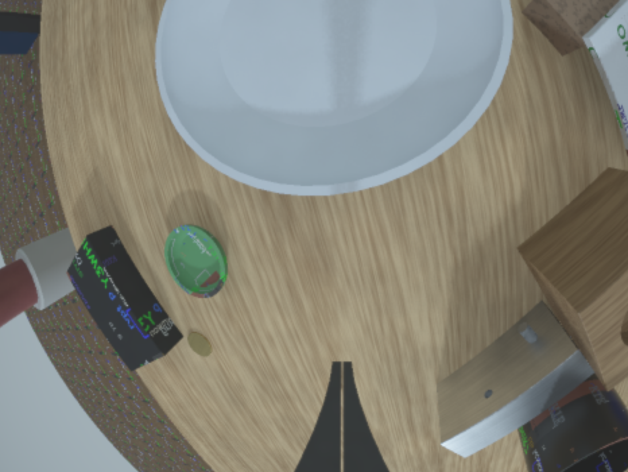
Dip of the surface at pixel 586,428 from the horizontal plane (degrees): 90
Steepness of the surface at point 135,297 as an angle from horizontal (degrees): 90
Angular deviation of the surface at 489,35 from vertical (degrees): 48
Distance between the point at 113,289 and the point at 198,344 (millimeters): 81
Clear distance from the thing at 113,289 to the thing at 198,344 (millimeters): 4
